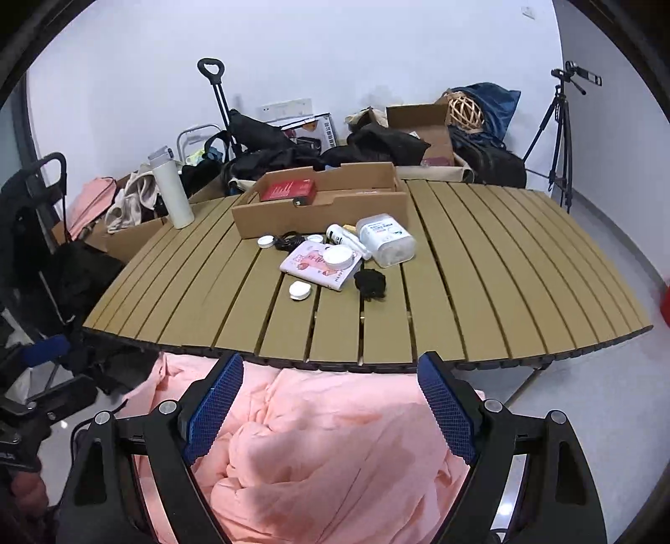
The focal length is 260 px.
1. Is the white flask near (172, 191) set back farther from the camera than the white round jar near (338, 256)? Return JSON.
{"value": true}
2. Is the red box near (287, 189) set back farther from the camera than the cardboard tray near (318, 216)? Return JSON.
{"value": true}
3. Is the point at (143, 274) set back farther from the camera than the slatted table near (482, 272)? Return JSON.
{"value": true}
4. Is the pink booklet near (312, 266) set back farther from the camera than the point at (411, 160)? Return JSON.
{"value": false}
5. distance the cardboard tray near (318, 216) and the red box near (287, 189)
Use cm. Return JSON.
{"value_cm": 16.9}
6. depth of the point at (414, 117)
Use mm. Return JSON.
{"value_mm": 636}
